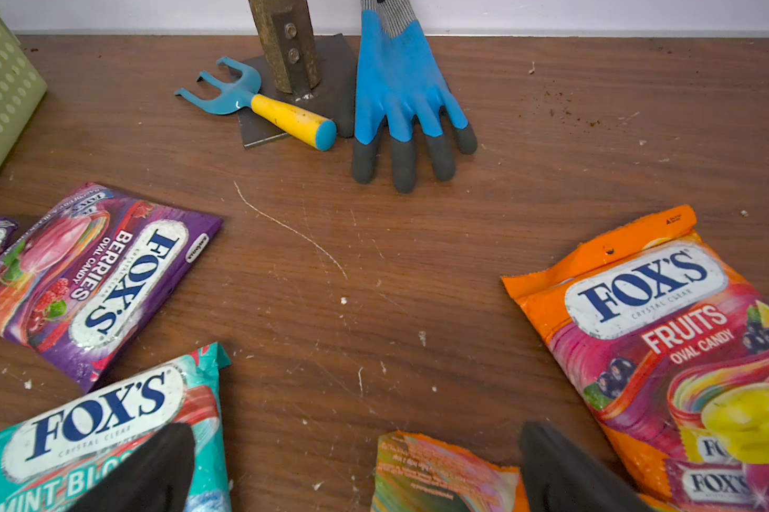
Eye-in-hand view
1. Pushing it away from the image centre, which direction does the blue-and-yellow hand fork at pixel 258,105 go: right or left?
Left.
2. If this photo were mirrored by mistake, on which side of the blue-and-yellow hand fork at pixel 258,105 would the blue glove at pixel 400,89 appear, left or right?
Left.
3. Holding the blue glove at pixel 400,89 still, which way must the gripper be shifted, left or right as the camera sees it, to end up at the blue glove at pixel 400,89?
Right.
